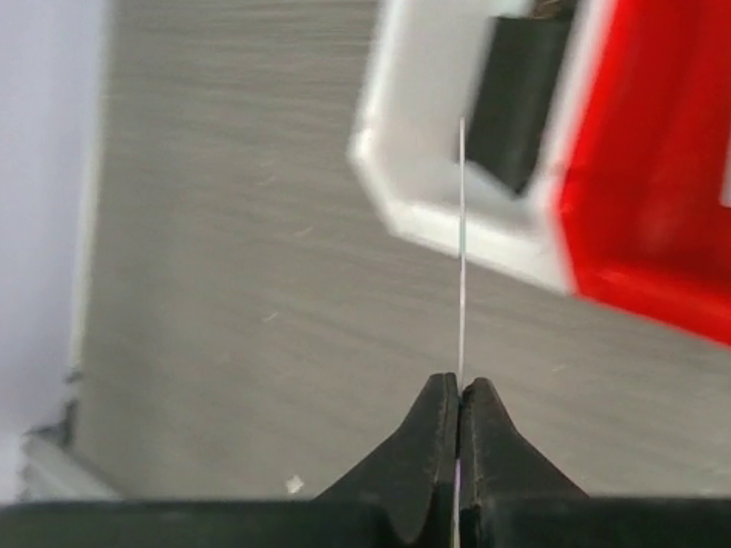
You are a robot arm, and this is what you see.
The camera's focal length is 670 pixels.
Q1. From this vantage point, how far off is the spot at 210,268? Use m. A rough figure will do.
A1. 0.57 m.

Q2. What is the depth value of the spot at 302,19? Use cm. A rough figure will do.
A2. 49 cm or so.

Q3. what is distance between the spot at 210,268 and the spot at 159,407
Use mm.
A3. About 145 mm, straight-line.

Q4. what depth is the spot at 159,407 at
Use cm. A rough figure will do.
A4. The spot at 159,407 sits about 62 cm away.

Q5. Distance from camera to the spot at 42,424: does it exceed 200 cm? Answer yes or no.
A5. No.

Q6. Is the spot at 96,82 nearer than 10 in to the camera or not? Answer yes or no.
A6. No.

